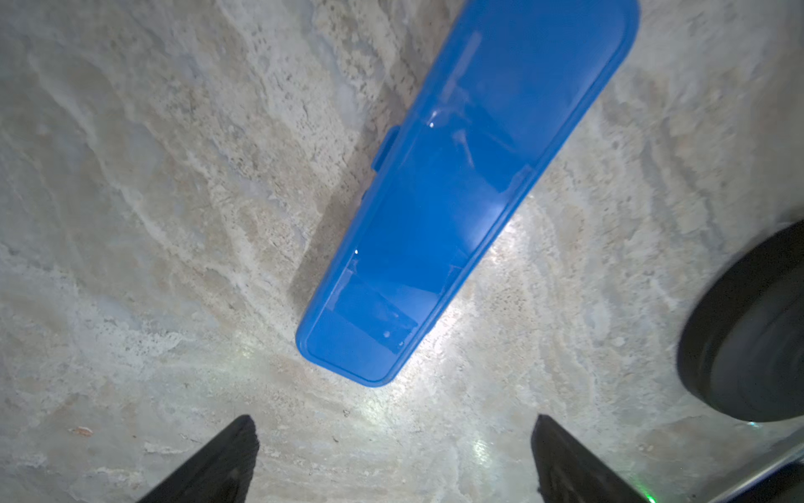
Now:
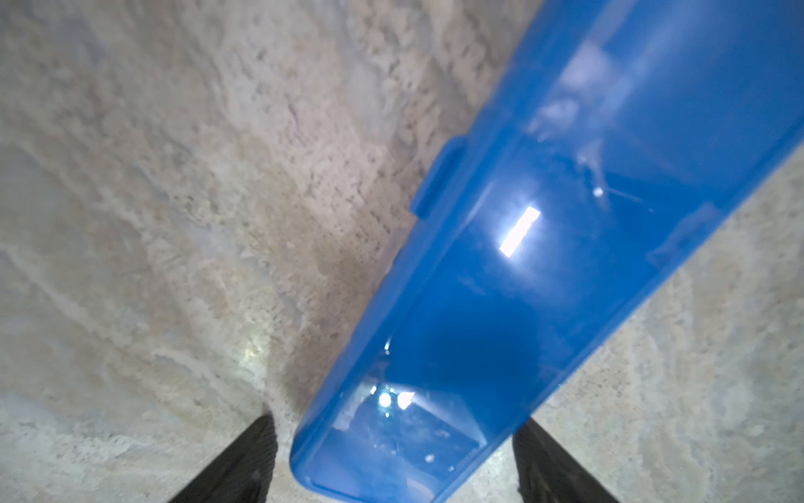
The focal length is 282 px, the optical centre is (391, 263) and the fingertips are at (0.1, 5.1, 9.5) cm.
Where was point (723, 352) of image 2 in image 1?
[584, 277]
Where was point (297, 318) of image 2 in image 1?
[303, 243]
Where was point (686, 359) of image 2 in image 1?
[561, 283]
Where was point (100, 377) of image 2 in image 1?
[167, 283]
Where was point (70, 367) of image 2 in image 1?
[148, 275]
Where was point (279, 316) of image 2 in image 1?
[291, 241]
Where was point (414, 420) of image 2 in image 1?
[376, 305]
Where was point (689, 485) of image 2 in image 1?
[582, 387]
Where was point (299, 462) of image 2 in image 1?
[301, 339]
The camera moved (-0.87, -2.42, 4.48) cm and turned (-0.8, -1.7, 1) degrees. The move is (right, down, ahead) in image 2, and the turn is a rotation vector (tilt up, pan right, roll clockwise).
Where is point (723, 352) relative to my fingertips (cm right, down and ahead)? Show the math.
In image 1: (584, 277)
Lens distortion: small
Corrected for the turn = (584, 277) rotated by (0.8, 1.7, -1) degrees = (597, 270)
Parallax in x = 597 - 723 = -126 px
Pixels from centre = 597 - 391 = 206 px
Depth = (focal length * move right - pixels from centre * move ahead) / parallax = (282 * (-0.87) - 206 * 4.48) / (-126) = (-245.34 - 922.88) / (-126) = -1168.22 / (-126) = 9.3 cm
Right of the camera ≈ 11.0 cm
Down from the camera ≈ 2.7 cm
From the fingertips = (right, down, depth) - fingertips = (11.0, 2.7, 9.3) - (0.1, 5.1, 9.5) = (10.9, -2.4, -0.2) cm
If I closed now, would that point be between the fingertips? no
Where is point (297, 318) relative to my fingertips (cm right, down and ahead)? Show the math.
In image 1: (303, 243)
Lens distortion: small
Corrected for the turn = (303, 243) rotated by (0.8, 1.7, -1) degrees = (312, 241)
Parallax in y = 241 - 318 = -77 px
Pixels from centre = 241 - 263 = -22 px
Depth = (focal length * move down - pixels from centre * move ahead) / parallax = (282 * (-2.42) - (-22) * 4.48) / (-77) = (-682.44 - (-98.56)) / (-77) = -583.88 / (-77) = 7.6 cm
Right of the camera = (x - centre x) * depth / focal length = (297 - 391) * 7.6 / 282 = -2.5 cm
Down from the camera = (y - centre y) * depth / focal length = (318 - 263) * 7.6 / 282 = 1.5 cm
From the fingertips = (right, down, depth) - fingertips = (-2.5, 1.5, 7.6) - (0.1, 5.1, 9.5) = (-2.6, -3.6, -1.9) cm
If I closed now, would that point be between the fingertips? no
